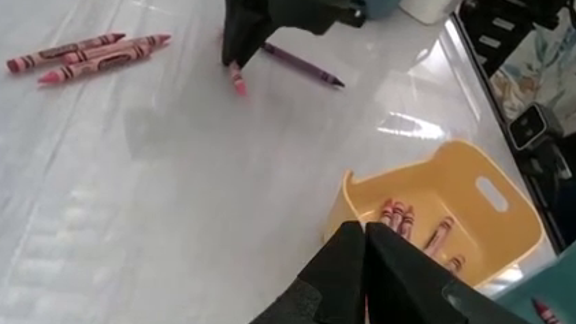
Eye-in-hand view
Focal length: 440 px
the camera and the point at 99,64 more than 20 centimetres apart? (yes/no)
yes
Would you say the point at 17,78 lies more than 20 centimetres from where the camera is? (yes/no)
yes
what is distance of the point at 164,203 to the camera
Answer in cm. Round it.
29 centimetres
